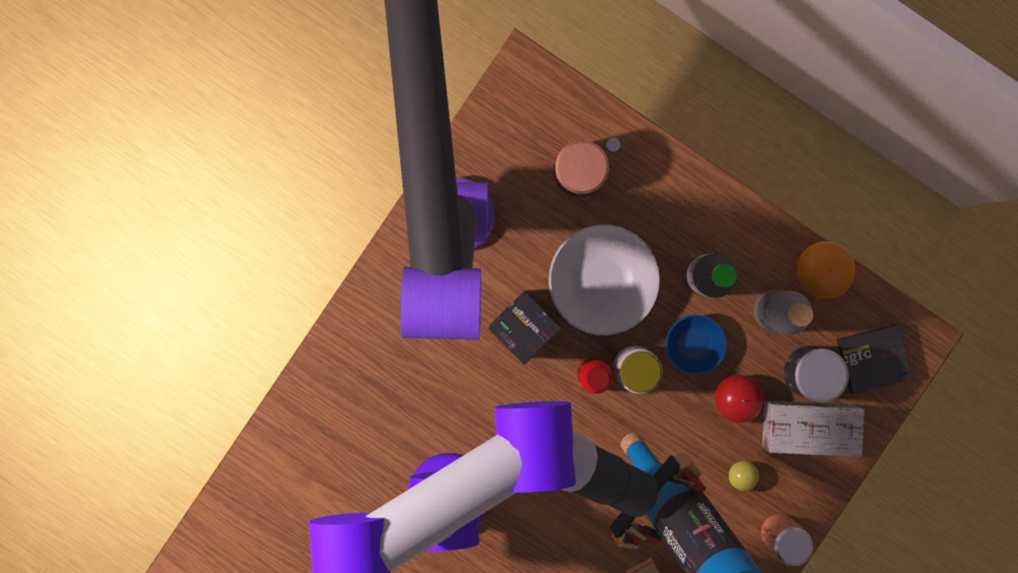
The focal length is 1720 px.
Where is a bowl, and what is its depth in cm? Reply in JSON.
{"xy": [604, 279], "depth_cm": 246.8}
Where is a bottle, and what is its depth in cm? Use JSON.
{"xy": [782, 311], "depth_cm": 229.6}
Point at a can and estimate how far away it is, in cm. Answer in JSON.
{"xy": [580, 168], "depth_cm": 236.1}
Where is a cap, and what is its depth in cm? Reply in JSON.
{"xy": [613, 145], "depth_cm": 245.8}
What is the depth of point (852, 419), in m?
2.399
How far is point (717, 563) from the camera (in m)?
2.030
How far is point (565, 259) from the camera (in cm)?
244.8
